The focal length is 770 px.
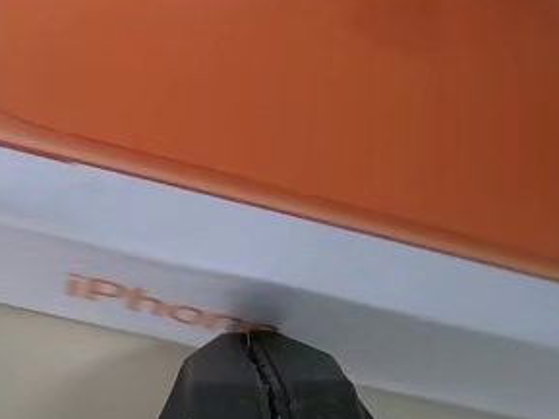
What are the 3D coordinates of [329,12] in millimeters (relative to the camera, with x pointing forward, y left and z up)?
(100, -6, 25)

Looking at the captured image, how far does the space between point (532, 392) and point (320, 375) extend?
3.8 centimetres

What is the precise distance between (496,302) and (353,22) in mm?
39

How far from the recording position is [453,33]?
0.106 meters

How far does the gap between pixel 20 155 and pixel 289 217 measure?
1.17 inches

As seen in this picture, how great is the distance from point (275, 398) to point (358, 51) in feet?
0.155

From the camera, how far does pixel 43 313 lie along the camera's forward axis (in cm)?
9.9

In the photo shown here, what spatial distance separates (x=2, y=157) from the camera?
7.8cm

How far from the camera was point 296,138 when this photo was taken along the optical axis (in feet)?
0.295

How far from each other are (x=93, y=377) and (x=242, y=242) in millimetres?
31

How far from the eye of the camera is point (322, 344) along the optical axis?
9.3 centimetres

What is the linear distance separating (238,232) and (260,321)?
13 mm

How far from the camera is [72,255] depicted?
8.0cm

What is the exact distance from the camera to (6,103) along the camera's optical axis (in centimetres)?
8.1

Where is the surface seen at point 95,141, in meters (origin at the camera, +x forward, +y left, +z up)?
(0.082, 0.020, 0.007)

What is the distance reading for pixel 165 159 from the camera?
0.275 feet

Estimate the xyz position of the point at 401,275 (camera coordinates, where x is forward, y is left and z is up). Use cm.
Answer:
(8.8, -1.3, -0.8)

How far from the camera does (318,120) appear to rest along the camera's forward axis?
0.302 ft
